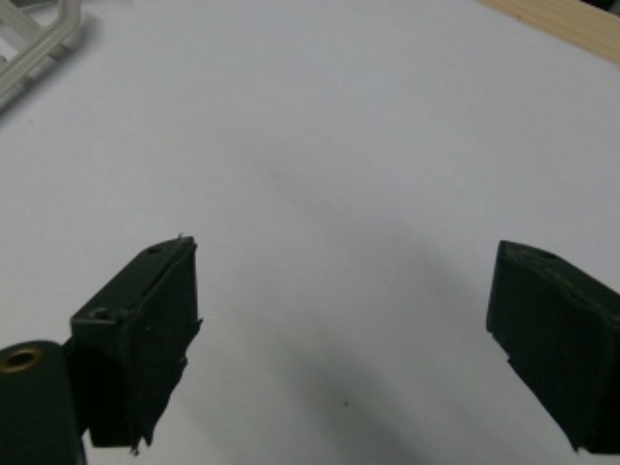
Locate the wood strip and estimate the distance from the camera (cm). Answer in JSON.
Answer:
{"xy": [609, 37], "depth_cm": 29.1}

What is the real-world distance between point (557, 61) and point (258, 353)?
23.2cm

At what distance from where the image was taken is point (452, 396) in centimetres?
14.3

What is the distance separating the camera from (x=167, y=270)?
8.1 cm

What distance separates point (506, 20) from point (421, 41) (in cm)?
6.2

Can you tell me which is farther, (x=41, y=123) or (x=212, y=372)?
(x=41, y=123)

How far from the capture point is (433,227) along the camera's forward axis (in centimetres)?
17.8

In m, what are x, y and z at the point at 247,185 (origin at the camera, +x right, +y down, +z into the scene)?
(-0.028, -0.021, 0.184)

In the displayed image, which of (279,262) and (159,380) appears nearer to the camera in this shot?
(159,380)

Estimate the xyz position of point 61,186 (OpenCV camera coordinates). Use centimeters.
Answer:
(-10.7, -2.0, 17.9)

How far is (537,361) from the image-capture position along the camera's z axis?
82mm

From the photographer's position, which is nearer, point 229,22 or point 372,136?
point 372,136

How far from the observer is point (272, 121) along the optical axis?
0.206 m

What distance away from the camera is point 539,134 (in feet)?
0.688

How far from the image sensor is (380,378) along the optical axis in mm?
145

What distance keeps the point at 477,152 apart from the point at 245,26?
0.493 ft

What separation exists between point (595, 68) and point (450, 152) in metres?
0.115

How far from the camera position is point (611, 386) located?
0.067m
